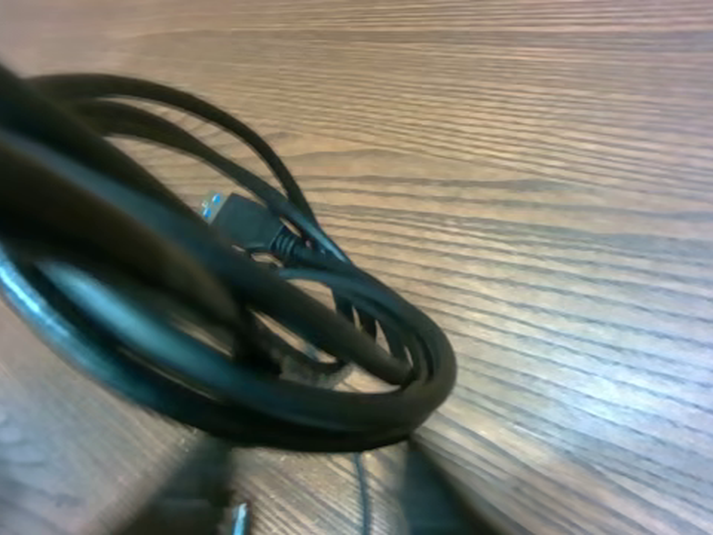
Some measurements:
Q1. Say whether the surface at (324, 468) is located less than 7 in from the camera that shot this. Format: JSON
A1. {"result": false}

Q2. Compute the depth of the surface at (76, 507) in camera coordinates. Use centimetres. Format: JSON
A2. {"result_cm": 29.9}

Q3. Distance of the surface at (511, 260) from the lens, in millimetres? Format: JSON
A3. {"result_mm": 246}

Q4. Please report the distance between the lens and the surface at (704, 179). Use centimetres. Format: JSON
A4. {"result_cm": 22.5}

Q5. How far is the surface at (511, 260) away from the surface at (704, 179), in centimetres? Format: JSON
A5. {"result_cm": 8.9}

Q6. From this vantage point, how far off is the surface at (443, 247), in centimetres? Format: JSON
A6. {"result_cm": 26.4}

